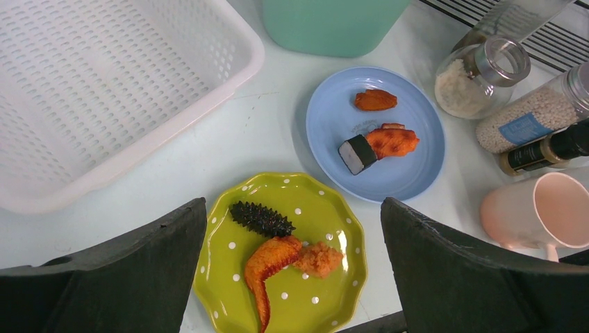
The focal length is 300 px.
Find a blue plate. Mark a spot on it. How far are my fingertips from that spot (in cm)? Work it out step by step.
Where the fingertips would meet: pixel (293, 205), depth ≈ 14.9 cm
Blue plate: pixel (397, 177), depth ≈ 40.4 cm
Ahead = object depth − fingertip depth = 40.4 − 14.9 = 25.5 cm
Right of the fingertips ≈ 13.8 cm
Down from the fingertips ≈ -0.5 cm
Straight-line distance = √(ahead² + right² + down²) = √(25.5² + 13.8² + (-0.5)²) = 29.0 cm
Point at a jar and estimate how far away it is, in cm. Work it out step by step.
Location: (483, 69)
Opposite edges: (466, 46), (497, 109)
Apparent span = √((497 − 466)² + (109 − 46)²) = 70 px
True span ≈ 9.6 cm
Depth = focal length × true span ÷ apparent span = 300 × 9.6 ÷ 70 = 41.1 cm
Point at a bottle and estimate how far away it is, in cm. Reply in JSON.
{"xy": [563, 146], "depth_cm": 36.7}
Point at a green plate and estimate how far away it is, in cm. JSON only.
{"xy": [313, 302], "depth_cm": 33.3}
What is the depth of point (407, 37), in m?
0.490
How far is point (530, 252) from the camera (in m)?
0.411
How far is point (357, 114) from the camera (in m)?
0.424
